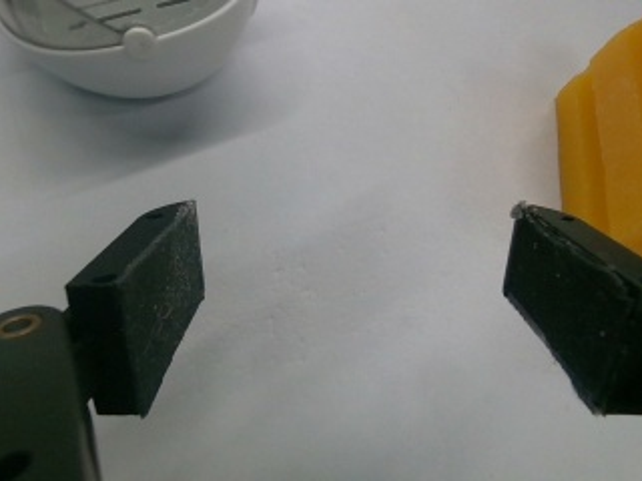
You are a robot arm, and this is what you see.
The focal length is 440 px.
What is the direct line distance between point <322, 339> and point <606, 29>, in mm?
They're about 284 mm apart.
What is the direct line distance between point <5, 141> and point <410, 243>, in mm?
They're about 154 mm apart.
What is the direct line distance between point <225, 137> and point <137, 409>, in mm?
They're about 123 mm apart.
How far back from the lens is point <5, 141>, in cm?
About 15.6 cm from the camera.
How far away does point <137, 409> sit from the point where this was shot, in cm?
I'd estimate 7.7 cm.
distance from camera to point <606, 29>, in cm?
Maybe 27.8 cm.
